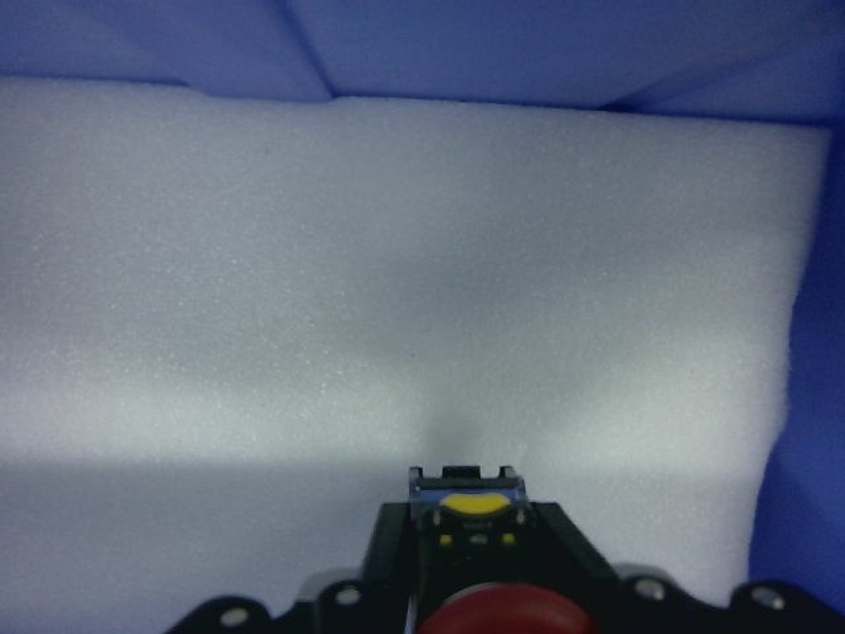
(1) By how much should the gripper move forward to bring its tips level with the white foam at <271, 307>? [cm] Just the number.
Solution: 3
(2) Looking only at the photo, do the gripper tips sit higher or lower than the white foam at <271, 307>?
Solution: lower
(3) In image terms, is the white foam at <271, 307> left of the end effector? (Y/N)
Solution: Y
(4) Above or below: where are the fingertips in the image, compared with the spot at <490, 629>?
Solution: above
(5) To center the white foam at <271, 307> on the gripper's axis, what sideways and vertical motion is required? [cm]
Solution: left 6 and up 6
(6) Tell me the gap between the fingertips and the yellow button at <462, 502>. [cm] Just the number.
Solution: 2
